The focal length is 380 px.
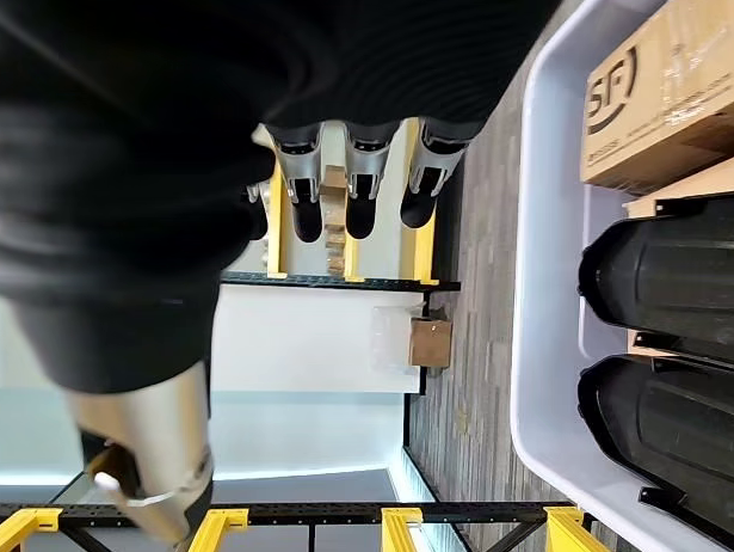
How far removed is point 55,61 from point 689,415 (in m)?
0.444

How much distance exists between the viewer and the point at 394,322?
5.364 feet

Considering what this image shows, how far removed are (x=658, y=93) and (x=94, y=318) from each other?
0.426 metres

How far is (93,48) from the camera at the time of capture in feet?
0.152

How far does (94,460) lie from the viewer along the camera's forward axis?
0.084m

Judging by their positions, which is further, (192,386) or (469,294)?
(469,294)

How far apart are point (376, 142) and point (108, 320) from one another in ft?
0.321

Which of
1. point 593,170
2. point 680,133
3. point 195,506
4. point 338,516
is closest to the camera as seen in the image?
point 195,506

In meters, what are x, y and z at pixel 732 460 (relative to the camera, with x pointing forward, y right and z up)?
(0.293, 0.282, -0.143)

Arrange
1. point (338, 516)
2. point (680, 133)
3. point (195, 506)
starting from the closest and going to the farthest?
point (195, 506)
point (680, 133)
point (338, 516)

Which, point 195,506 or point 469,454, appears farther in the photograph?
point 469,454

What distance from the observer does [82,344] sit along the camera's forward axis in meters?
0.066

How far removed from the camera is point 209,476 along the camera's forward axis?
0.112 m

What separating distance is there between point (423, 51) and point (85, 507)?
1050mm

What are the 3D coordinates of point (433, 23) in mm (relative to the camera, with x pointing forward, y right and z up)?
(69, 11, 44)

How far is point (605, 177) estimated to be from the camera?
15.44 inches

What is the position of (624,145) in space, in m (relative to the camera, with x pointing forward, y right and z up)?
(0.360, 0.231, 0.117)

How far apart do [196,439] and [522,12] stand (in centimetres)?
11.9

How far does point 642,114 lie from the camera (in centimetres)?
34.5

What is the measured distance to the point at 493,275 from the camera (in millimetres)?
1210

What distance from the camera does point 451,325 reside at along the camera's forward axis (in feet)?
4.831

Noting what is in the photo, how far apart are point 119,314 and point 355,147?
95 millimetres

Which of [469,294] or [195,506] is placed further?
[469,294]
